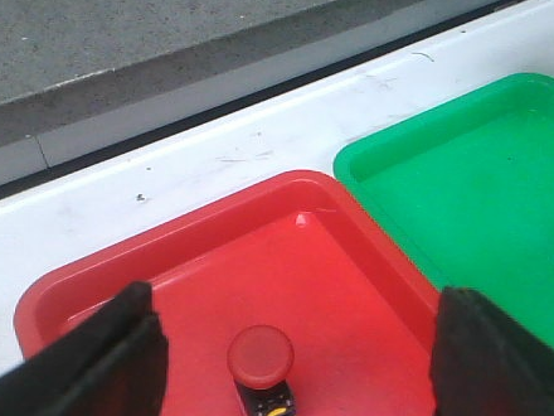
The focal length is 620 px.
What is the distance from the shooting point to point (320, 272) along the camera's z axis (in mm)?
485

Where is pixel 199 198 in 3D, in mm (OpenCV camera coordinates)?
(-68, -8, 546)

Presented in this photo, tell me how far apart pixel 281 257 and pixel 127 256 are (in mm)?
118

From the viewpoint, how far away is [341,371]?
1.409 ft

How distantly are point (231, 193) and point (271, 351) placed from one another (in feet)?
0.716

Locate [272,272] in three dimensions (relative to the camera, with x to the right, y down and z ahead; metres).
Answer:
(-0.003, 0.051, 0.486)

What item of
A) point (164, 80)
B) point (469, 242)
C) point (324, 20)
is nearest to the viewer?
point (469, 242)

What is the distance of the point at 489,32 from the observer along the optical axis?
0.711 m

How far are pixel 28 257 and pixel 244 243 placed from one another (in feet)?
0.567

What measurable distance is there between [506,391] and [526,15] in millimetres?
746

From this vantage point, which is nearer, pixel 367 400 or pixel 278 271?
pixel 367 400

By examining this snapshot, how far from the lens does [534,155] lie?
22.29 inches

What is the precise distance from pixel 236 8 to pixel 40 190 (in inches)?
9.54

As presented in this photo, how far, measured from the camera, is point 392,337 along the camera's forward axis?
44.5 centimetres

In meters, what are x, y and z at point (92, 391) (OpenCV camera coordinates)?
(-0.024, 0.024, 0.083)

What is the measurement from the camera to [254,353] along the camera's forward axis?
0.356 meters

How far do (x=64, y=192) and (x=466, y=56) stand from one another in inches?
17.53

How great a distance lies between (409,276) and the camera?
1.458 ft

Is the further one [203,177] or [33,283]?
[203,177]

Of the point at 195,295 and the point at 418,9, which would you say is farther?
the point at 418,9

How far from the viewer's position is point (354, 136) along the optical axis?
23.40 inches

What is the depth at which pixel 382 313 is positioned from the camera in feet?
1.504

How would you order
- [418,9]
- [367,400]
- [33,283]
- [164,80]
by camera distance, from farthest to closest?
[418,9] → [164,80] → [33,283] → [367,400]
